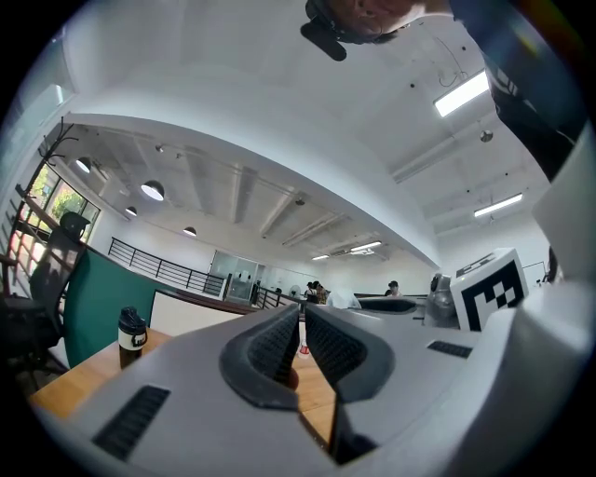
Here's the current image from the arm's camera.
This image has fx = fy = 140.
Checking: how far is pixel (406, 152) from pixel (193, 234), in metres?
~6.32 m
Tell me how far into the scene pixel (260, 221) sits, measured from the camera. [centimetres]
~535 cm
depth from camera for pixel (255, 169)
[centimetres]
~121 cm
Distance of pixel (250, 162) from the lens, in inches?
~45 in
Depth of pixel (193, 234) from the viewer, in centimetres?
~428 cm
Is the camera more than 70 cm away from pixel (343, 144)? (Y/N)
Y
